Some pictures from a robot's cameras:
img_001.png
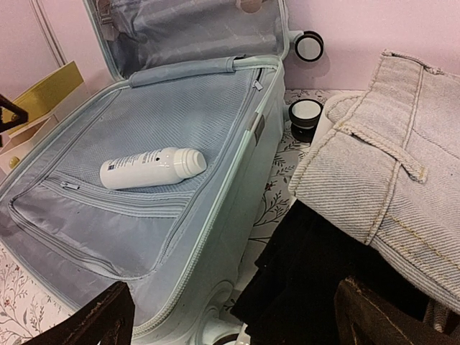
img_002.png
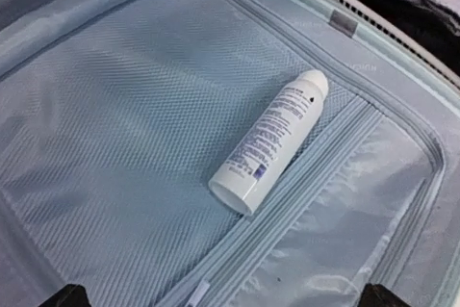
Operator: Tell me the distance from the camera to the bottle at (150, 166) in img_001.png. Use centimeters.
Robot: 27.1
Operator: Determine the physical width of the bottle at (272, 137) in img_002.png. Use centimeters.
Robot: 4.2
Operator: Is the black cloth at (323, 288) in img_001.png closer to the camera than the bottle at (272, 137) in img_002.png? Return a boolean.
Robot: True
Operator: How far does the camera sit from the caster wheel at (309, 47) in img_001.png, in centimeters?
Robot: 40.8
